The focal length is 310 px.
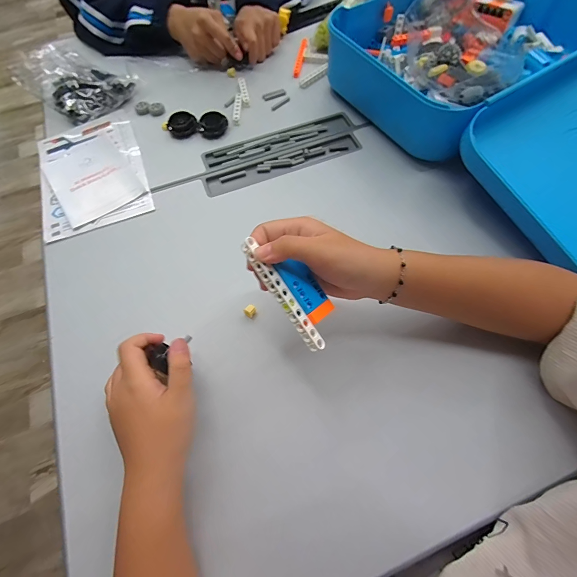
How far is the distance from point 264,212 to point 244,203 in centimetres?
3.0

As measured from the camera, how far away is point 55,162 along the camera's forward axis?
1.541ft

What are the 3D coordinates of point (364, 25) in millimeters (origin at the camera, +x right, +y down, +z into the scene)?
(124, -426, 506)

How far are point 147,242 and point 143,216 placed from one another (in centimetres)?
4.2

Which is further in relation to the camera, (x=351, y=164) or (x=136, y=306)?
(x=351, y=164)

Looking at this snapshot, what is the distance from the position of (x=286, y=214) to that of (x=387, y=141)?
0.190m

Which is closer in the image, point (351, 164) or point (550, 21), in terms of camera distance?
point (351, 164)

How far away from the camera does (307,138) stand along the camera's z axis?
48.5 centimetres

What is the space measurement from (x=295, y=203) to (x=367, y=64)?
20.4 cm

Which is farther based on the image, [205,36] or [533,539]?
[205,36]

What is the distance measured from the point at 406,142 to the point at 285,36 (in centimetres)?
35.8

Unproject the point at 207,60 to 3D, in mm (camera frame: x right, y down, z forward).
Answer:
(-143, -406, 557)

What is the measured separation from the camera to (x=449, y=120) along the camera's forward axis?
386mm

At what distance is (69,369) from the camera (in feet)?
1.097

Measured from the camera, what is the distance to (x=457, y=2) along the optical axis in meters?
0.524

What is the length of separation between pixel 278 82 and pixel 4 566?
49.03 inches

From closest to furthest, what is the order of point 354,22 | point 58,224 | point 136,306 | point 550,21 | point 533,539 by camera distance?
point 533,539, point 136,306, point 58,224, point 354,22, point 550,21

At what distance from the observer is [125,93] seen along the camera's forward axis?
1.719 ft

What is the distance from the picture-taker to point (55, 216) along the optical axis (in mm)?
427

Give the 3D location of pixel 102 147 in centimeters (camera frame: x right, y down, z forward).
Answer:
(-28.5, -21.5, 47.8)

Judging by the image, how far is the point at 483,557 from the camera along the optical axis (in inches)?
9.93

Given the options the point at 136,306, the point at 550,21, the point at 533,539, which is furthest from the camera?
the point at 550,21

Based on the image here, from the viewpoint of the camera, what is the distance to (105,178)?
17.86 inches
